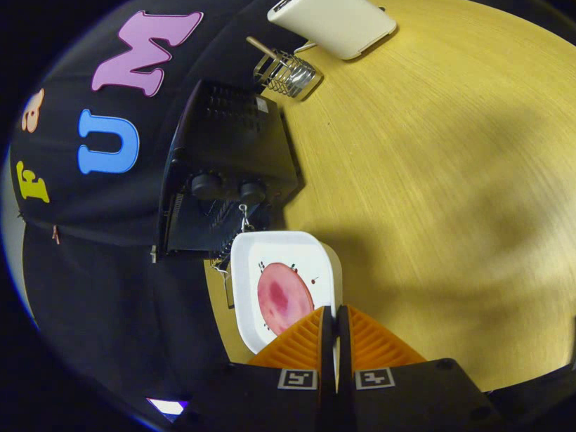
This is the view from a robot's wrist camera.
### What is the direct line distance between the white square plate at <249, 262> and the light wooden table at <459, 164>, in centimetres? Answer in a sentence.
The segment joining the white square plate at <249, 262> and the light wooden table at <459, 164> has a length of 24.5 centimetres.

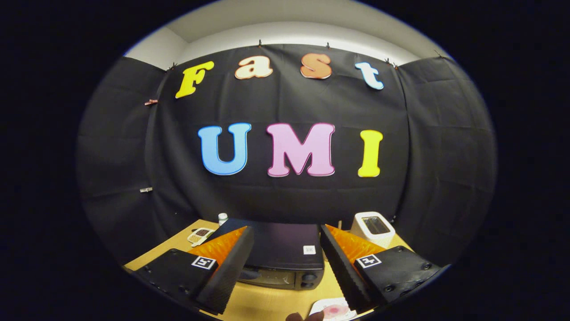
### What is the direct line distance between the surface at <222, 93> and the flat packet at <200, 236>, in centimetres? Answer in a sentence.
The segment joining the surface at <222, 93> and the flat packet at <200, 236> has a length of 92.5 centimetres.

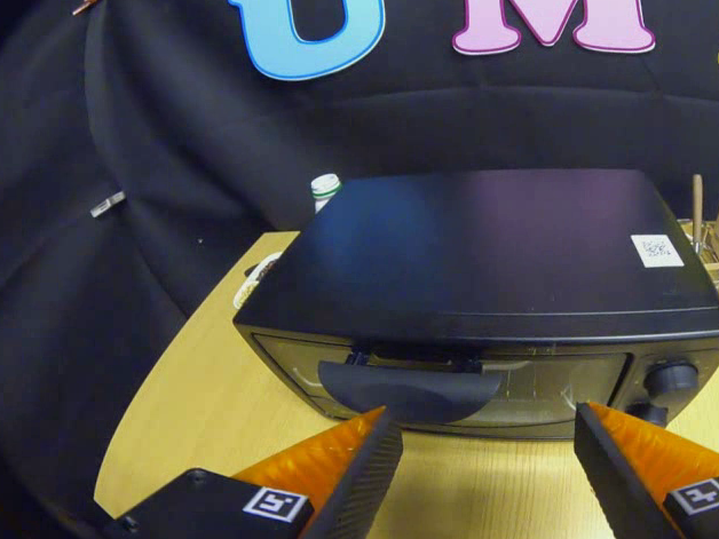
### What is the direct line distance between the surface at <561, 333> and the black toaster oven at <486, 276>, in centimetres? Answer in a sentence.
The segment joining the surface at <561, 333> and the black toaster oven at <486, 276> has a length of 6.5 centimetres.

